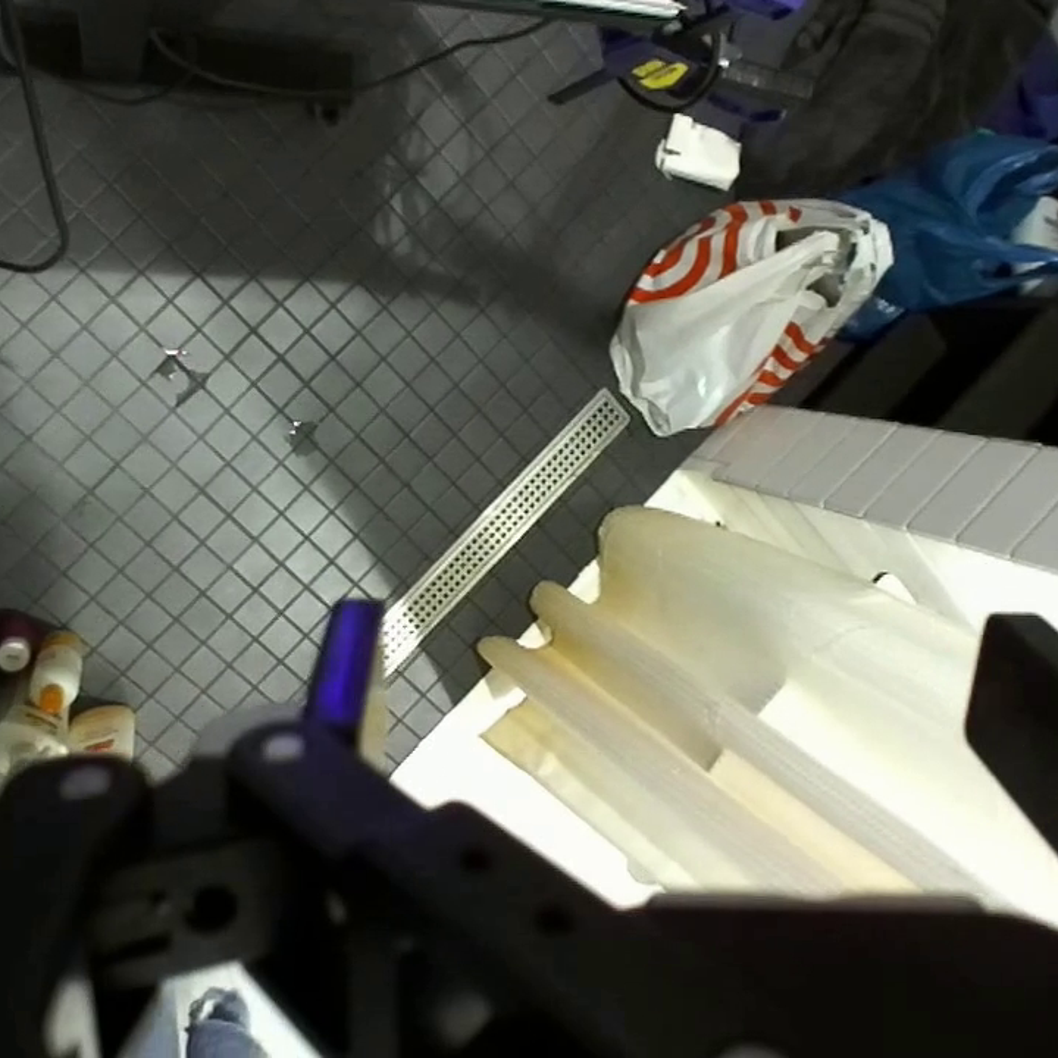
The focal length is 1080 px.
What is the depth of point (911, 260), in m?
1.507
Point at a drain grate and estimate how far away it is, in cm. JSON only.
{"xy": [420, 607], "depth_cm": 156.5}
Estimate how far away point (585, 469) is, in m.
1.604
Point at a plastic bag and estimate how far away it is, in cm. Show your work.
Location: (754, 284)
Opposite edges: (634, 405), (836, 203)
Apparent size = √((836 - 634)² + (405 - 203)²) = 286 px
Physical size ≈ 37.5 cm
Distance from the camera = focal length · physical size / apparent size = 1080 · 37.5 / 286 = 141.6 cm
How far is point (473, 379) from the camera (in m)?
1.542
